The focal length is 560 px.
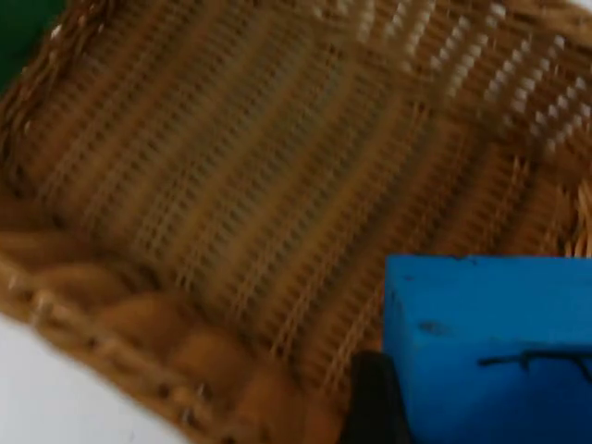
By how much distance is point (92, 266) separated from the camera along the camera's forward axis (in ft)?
0.70

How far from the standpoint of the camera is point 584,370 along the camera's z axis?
8.6 cm

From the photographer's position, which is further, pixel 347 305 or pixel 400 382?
pixel 347 305

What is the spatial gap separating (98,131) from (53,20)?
1.99 inches

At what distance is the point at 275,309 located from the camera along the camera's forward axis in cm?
23.2

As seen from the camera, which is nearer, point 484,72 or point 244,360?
point 244,360

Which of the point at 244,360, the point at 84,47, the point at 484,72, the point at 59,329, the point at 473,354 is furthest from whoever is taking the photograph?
the point at 84,47

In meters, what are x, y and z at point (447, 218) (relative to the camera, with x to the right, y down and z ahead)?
(0.066, -0.008, 0.243)

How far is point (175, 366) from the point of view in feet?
0.58

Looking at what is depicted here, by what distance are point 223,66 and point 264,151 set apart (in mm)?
45

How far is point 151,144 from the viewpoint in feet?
0.81

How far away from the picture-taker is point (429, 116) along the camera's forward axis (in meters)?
0.26

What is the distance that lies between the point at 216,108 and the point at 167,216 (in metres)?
0.05

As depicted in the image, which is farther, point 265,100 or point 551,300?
point 265,100

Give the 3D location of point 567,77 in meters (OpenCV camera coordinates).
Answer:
(0.105, -0.062, 0.219)

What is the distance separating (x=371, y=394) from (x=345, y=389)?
133 mm

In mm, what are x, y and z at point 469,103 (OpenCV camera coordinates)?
(76, -59, 247)

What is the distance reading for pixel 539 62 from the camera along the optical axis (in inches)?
8.66

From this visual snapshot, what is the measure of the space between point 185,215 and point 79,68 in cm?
8.4

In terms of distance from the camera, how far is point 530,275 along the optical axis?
0.383 feet

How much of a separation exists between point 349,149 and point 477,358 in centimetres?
17.1

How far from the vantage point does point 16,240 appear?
0.651ft

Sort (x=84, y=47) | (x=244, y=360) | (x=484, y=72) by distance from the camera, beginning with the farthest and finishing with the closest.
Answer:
(x=84, y=47) → (x=484, y=72) → (x=244, y=360)
